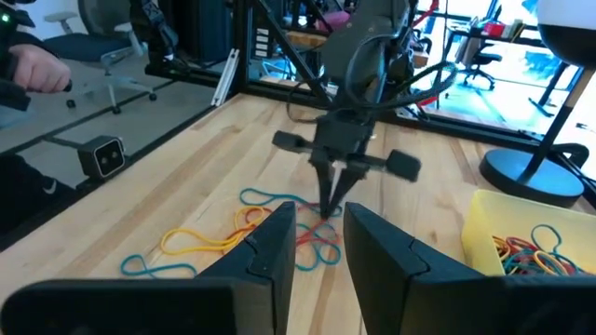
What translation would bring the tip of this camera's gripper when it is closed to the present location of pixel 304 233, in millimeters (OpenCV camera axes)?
(-1, 65, 272)

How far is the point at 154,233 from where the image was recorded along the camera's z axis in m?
0.353

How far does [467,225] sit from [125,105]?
118.36 inches

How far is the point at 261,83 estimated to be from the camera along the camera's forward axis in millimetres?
800

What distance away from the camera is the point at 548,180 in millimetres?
507

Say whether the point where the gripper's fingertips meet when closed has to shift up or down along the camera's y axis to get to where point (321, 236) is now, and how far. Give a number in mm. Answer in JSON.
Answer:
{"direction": "down", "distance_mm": 69}

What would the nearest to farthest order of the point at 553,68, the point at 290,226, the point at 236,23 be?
the point at 290,226 < the point at 236,23 < the point at 553,68

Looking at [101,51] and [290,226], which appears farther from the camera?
[101,51]

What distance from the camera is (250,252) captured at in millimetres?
68

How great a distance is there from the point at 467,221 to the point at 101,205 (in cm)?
46.8

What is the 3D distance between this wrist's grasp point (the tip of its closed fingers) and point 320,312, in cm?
22.2

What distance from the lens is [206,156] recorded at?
50.4cm

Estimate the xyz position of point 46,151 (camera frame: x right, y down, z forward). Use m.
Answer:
(-1.661, -0.099, 1.996)

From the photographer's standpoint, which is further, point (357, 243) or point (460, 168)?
point (460, 168)

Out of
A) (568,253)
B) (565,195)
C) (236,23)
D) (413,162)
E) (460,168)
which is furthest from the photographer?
(236,23)

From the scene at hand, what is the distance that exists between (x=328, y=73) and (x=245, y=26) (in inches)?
18.92

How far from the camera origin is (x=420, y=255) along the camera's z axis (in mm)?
67

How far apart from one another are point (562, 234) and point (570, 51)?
256 mm

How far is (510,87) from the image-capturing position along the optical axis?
4.056 m

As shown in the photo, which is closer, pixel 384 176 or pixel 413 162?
pixel 413 162

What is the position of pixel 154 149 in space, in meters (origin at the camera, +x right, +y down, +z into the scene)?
(-0.237, -0.028, 0.506)

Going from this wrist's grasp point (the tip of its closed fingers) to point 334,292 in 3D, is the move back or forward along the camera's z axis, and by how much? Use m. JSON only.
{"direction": "forward", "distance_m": 0.203}

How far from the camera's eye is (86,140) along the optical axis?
2.169 meters

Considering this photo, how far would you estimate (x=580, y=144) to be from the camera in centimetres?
62.5

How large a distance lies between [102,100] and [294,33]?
2.058 metres

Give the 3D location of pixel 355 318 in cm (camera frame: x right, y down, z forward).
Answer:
(5.7, 14.7, 29.0)

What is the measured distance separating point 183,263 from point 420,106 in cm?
64.0
